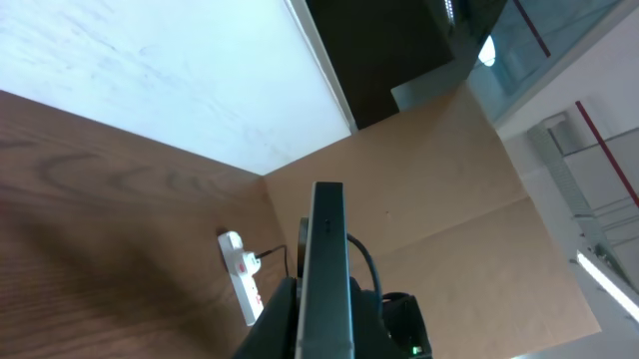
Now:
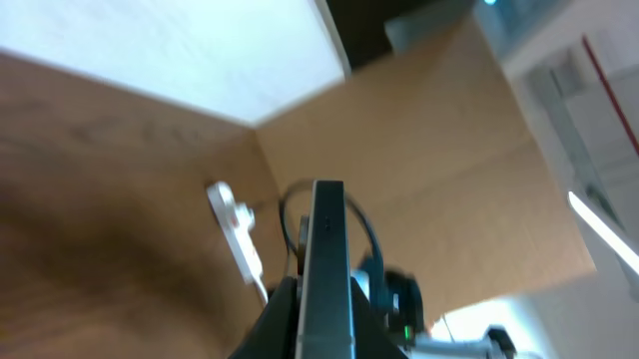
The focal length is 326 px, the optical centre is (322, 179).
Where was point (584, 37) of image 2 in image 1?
[578, 103]
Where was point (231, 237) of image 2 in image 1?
[237, 284]
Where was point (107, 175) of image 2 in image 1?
[134, 219]
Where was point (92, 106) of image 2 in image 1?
[127, 157]
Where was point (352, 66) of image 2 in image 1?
[359, 125]
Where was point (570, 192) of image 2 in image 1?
[578, 250]
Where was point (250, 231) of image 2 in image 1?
[255, 277]
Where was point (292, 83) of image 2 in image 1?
[302, 139]
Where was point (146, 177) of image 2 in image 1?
[166, 221]
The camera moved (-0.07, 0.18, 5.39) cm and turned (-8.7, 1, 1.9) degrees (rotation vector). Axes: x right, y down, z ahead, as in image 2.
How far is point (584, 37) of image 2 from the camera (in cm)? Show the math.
Match in image 1: (578, 103)
Lens distortion: small
Without the rotation = (578, 103) rotated by (8.7, -1, -1.9) degrees = (578, 41)
Parallax in x = 578 − 584 = -6 px, too small to triangulate
Estimated depth ≈ 226.5 cm
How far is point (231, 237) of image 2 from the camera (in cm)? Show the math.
Match in image 1: (237, 284)
Lens distortion: small
Without the rotation = (237, 284) rotated by (8.7, -1, -1.9) degrees = (237, 235)
Parallax in x = 237 − 231 = 6 px, too small to triangulate
Estimated depth ≈ 67.9 cm
